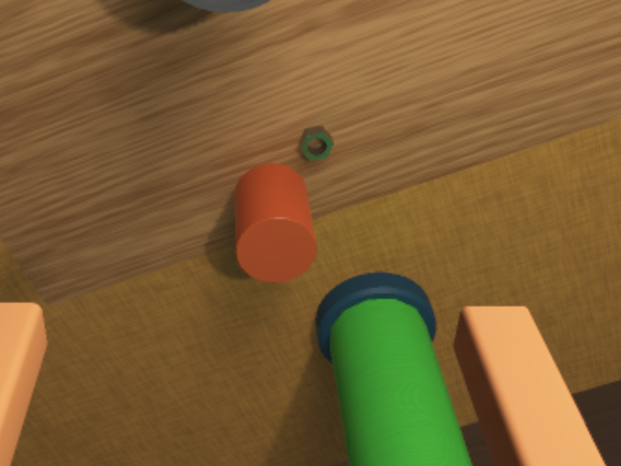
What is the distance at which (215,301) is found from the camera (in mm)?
581

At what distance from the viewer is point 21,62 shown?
456 mm

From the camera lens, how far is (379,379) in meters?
0.50

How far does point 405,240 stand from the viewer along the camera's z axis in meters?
0.56

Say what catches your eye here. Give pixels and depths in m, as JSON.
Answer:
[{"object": "cylinder", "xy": [273, 223], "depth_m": 0.465}, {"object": "nut", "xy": [317, 151], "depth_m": 0.508}]

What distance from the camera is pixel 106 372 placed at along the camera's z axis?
2.009 ft

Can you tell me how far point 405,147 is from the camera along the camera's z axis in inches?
20.43

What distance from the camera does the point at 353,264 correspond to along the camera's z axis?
57.2 cm

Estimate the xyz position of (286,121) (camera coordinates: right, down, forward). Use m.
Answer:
(-0.016, -0.072, 0.498)

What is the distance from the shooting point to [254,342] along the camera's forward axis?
60.8 centimetres

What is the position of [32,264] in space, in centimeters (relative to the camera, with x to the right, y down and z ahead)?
(-20.2, 2.3, 54.4)
